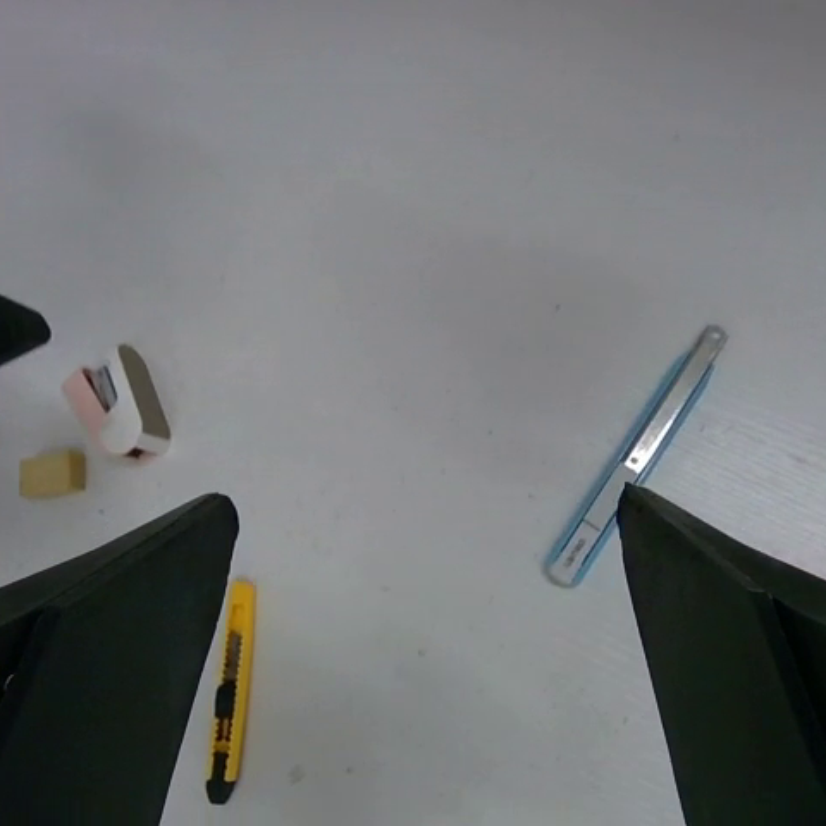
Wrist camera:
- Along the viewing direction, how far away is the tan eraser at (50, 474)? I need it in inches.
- Depth: 14.6 inches.
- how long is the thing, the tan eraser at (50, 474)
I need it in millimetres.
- around 36 millimetres
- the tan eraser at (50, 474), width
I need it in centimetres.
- Something like 2.4 centimetres.
